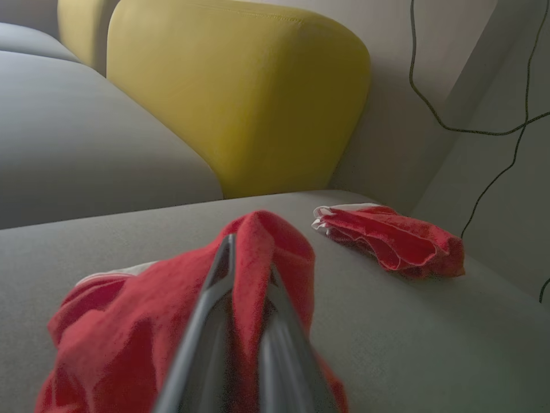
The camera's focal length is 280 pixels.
Which is closer to the camera if you compare pixel [74, 24] and pixel [311, 37]?
A. pixel [74, 24]
B. pixel [311, 37]
Answer:
B
Determine the distance from pixel [406, 76] to pixel [63, 378].
A. 790 mm
B. 1494 mm
Answer:
A
Depth of pixel [521, 69] from the viewer?
A. 2451 mm
B. 1320 mm
C. 711 mm
Answer:
C
distance from camera to pixel [314, 105]?
A. 365 mm
B. 214 mm
C. 622 mm
Answer:
C
Which of the two, pixel [63, 378] or pixel [180, 145], is further from the camera?
A. pixel [180, 145]
B. pixel [63, 378]
Answer:
A
Can you tell how far pixel [406, 76] is from the camera?
A. 338 mm
B. 82 mm
C. 683 mm
D. 167 mm
Answer:
C
